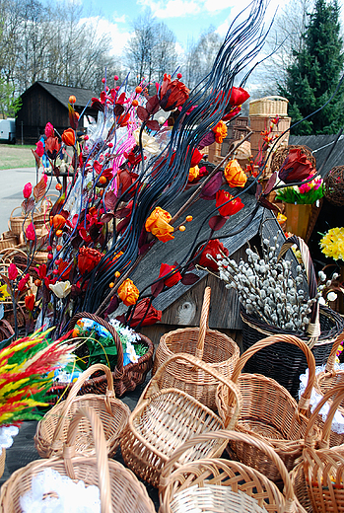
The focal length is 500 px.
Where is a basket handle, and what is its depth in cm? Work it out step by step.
Location: (230, 437)
Edges: (175, 450), (285, 466)
Size in pixels = sqrt((285 - 175)^2 + (466 - 450)^2) = 111 px
Real size: about 22.0 cm
Distance = focal length * real size / size in pixels = 500 * 22.0 / 111 = 99.1 cm
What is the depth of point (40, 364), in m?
0.915
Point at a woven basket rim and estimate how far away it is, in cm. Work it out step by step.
Location: (300, 334)
Edges: (242, 321), (343, 329)
Size in pixels = sqrt((343 - 242)^2 + (329 - 321)^2) = 101 px
Real size: about 28.2 cm
Distance = focal length * real size / size in pixels = 500 * 28.2 / 101 = 139.6 cm
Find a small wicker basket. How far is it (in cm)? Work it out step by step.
Location: (224, 482)
Edges: (161, 478), (292, 486)
Size in pixels = sqrt((292 - 161)^2 + (486 - 478)^2) = 131 px
Real size: about 28.5 cm
Distance = focal length * real size / size in pixels = 500 * 28.5 / 131 = 108.8 cm
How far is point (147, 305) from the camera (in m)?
1.569
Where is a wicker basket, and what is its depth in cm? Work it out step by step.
Location: (270, 411)
Edges: (269, 336), (271, 479)
Size in pixels = sqrt((271 - 269)^2 + (479 - 336)^2) = 143 px
Real size: about 40.3 cm
Distance = focal length * real size / size in pixels = 500 * 40.3 / 143 = 140.9 cm
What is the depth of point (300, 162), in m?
1.250
